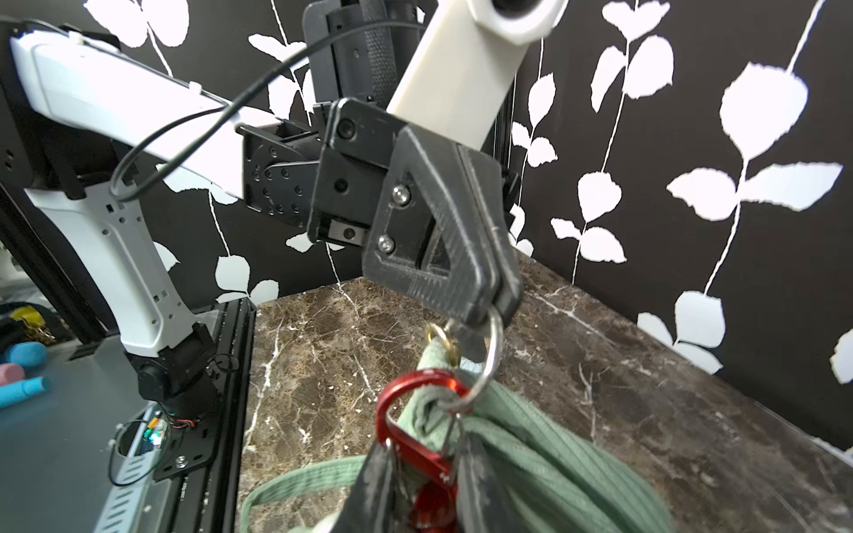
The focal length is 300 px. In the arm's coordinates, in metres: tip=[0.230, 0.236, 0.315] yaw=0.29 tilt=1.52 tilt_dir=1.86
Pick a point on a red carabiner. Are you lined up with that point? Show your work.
Red carabiner: pixel (405, 383)
Going straight down, the gripper lands at: (424, 444)
Error right in the image ≈ -0.005 m
Error up in the image ≈ 0.010 m
Image right, in the arm's axes = (cos(yaw), sin(yaw)) = (cos(0.29), sin(0.29)) = (0.958, 0.286)
Image up, in the arm's axes = (-sin(yaw), cos(yaw)) = (-0.286, 0.958)
Move = error right × image right + error up × image up = -0.005 × (0.958, 0.286) + 0.010 × (-0.286, 0.958) = (-0.008, 0.008) m
Target = tip + move = (0.230, 0.236) + (-0.008, 0.008) = (0.222, 0.244) m
Length of the move = √((-0.008)² + 0.008²) = 0.011 m
Lined up (within 0.02 m)? 0.011 < 0.02, so yes
